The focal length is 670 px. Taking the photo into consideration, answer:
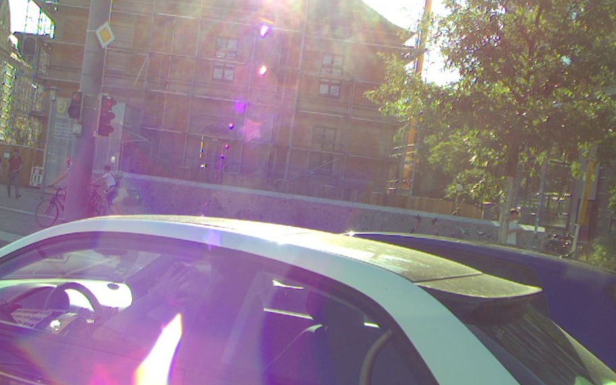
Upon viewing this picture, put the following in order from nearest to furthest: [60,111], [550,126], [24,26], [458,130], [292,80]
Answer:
[550,126], [458,130], [60,111], [24,26], [292,80]

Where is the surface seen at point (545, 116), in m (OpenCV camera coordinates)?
(2.99, -0.94, 9.12)

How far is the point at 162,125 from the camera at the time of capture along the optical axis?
3732 cm

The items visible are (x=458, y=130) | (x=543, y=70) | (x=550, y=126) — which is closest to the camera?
(x=550, y=126)

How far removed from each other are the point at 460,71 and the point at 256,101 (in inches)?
1046

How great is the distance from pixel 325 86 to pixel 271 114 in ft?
25.2

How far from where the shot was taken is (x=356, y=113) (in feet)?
128

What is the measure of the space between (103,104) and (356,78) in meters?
25.8

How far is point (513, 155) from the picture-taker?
403 inches

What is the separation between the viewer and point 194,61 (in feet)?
120

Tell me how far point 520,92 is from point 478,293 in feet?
27.2

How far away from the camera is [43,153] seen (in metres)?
32.7

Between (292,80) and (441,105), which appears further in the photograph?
(292,80)

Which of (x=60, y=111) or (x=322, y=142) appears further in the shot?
(x=322, y=142)

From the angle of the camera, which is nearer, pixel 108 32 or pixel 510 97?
pixel 510 97

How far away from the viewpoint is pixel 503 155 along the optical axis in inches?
419

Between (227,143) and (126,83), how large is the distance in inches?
335

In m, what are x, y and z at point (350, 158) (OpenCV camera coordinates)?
(2.28, -1.86, 39.00)

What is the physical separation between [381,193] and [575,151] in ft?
96.3

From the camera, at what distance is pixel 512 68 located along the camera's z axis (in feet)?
30.9

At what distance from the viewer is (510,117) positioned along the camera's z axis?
31.3 feet

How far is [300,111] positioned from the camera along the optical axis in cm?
3733

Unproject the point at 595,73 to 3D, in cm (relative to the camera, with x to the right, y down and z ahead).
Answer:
(371, -150, 944)
